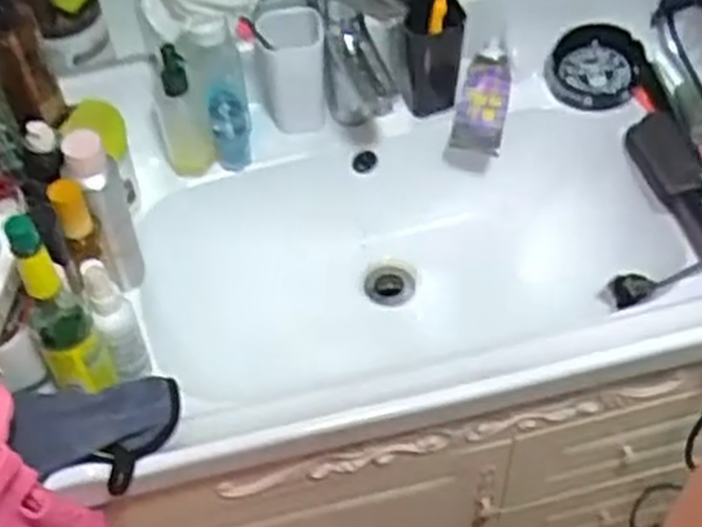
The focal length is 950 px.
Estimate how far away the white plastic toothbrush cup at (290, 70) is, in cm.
102.5
